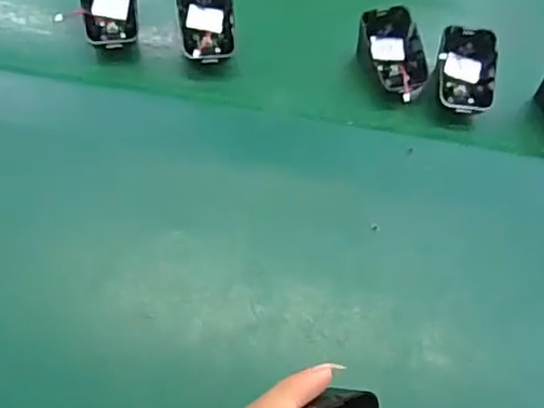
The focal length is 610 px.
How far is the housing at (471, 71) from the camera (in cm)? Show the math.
Opposite edges: (467, 28), (467, 117)
Physical span ~ 7.0 cm
Span in pixels = 117 - 28 = 89 px
Depth = focal length * physical span / span in pixels = 610 * 7.0 / 89 = 48.0 cm
